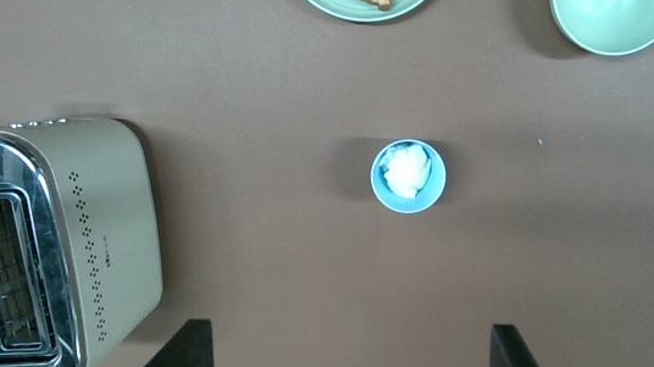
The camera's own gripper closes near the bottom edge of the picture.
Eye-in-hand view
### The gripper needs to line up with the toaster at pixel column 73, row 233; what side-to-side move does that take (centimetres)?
left: 26.7 cm

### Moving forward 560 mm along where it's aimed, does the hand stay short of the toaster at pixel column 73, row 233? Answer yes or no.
no

